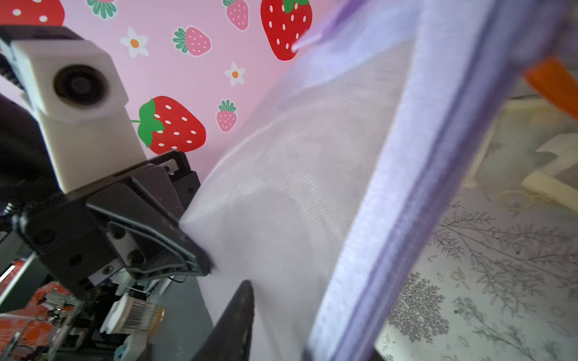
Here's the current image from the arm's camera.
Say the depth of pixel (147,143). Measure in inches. 24.2
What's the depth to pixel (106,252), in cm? 13.4
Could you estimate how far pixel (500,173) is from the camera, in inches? 8.8
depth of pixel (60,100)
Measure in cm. 11.7
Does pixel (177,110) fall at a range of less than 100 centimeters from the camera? yes
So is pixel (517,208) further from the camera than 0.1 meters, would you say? yes
